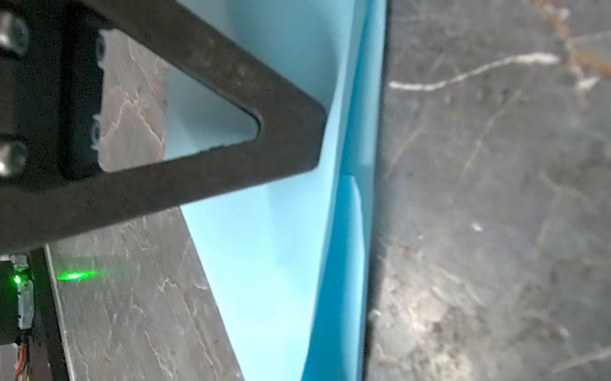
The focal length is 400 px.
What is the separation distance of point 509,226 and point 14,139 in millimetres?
92

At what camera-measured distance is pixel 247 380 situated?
0.399 feet

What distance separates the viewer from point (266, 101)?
93 millimetres

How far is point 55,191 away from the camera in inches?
3.15

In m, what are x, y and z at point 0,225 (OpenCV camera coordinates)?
(-0.058, 0.006, 0.076)

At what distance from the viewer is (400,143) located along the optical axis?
8.8 cm

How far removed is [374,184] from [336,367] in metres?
0.042

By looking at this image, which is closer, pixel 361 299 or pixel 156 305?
pixel 361 299

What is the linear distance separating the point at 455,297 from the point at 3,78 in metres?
0.091

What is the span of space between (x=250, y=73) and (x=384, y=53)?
3.0 centimetres

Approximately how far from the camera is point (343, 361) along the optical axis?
93 millimetres

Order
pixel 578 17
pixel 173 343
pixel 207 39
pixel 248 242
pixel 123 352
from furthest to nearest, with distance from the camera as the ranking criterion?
pixel 123 352 → pixel 173 343 → pixel 248 242 → pixel 207 39 → pixel 578 17

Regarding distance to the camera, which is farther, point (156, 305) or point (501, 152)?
point (156, 305)

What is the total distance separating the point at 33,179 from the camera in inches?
3.23

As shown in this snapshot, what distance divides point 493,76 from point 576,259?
33 millimetres

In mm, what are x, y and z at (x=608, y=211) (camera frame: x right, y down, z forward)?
(46, 3, 60)

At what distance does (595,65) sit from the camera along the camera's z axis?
0.064m

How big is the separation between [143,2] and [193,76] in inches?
0.59

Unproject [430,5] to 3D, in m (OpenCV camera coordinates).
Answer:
(0.025, -0.035, 0.085)

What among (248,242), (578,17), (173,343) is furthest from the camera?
(173,343)

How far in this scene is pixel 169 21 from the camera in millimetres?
84

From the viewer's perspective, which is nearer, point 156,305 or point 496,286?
point 496,286

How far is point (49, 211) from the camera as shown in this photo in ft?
0.263
